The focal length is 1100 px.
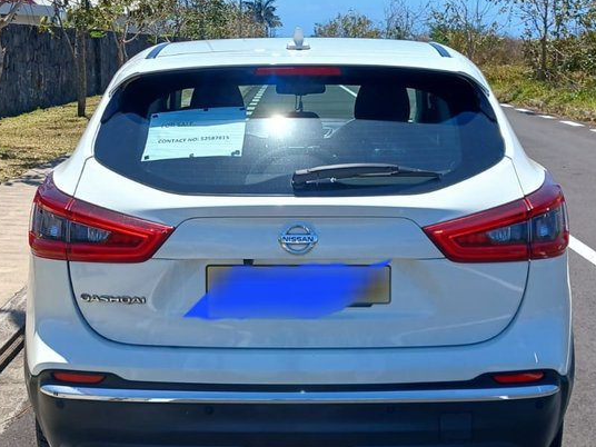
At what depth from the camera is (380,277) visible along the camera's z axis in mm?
3333

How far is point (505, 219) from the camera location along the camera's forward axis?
134 inches

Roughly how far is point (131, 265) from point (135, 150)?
0.45 m

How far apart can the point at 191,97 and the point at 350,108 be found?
1.81ft

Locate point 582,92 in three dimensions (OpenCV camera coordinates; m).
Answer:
(7.59, -3.49, 29.45)

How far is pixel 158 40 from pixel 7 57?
1184 centimetres

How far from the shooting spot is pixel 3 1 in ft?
49.5

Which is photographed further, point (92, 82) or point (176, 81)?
point (92, 82)

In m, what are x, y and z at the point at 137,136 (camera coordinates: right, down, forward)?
(-0.53, -0.29, 3.67)

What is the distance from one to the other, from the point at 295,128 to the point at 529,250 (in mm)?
865

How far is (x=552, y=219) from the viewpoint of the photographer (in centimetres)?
351

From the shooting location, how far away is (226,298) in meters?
3.32

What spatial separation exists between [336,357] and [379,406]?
20 centimetres

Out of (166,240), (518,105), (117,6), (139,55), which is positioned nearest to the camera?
(166,240)

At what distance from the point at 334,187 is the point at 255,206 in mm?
265

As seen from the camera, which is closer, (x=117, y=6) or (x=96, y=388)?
(x=96, y=388)

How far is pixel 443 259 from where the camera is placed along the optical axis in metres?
3.33

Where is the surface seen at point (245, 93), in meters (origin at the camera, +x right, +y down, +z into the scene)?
(-0.18, -0.45, 3.83)

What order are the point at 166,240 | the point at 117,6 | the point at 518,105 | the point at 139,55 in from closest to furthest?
the point at 166,240 → the point at 139,55 → the point at 117,6 → the point at 518,105

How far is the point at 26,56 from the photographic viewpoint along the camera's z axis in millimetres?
23595

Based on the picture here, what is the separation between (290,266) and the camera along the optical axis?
331 cm

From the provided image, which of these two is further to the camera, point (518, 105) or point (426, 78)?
point (518, 105)

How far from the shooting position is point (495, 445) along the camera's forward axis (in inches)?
134
